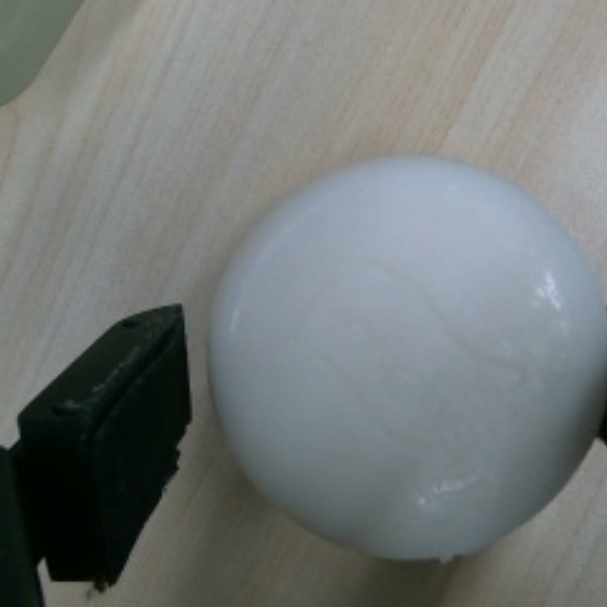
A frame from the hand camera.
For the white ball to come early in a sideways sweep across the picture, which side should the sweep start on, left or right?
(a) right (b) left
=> (a)
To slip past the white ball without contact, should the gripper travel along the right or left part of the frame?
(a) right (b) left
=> (b)
